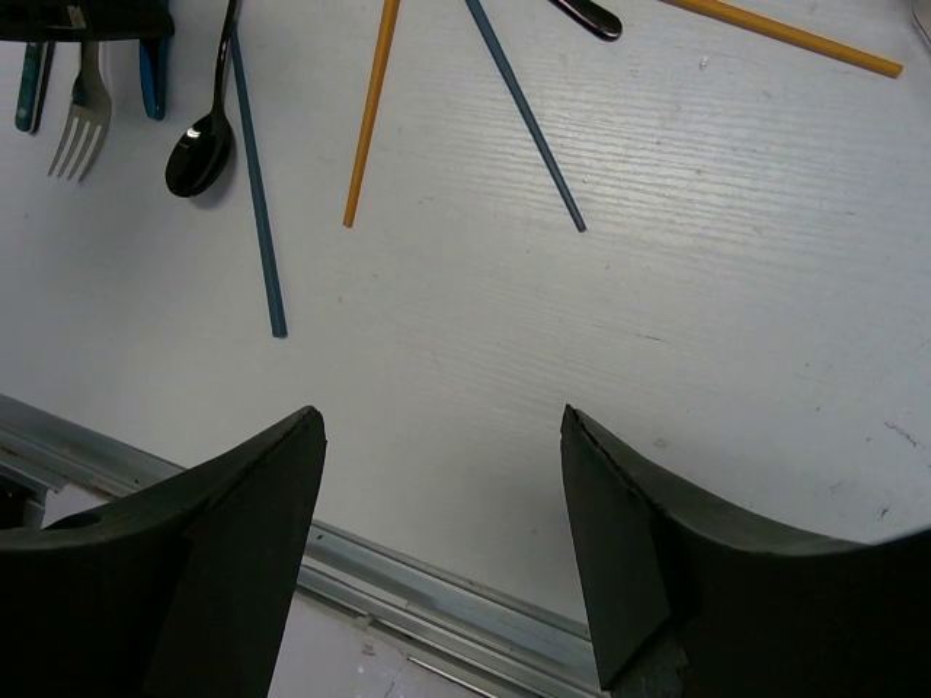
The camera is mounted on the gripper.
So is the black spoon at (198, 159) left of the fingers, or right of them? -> Left for the black spoon at (198, 159).
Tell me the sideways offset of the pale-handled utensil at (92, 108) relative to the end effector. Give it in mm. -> I'd say 238 millimetres left.
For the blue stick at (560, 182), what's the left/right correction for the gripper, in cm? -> Should be 5.2 centimetres right.
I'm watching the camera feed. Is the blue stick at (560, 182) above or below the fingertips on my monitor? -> The blue stick at (560, 182) appears above the fingertips in the photo.
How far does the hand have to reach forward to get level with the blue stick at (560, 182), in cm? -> Looks like 16.3 centimetres.
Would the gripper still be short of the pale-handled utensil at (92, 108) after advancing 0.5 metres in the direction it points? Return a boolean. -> False
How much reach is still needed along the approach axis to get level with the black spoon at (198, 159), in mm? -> 212 millimetres.
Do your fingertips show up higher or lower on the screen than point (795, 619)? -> In the camera image, the fingertips appear higher than point (795, 619).
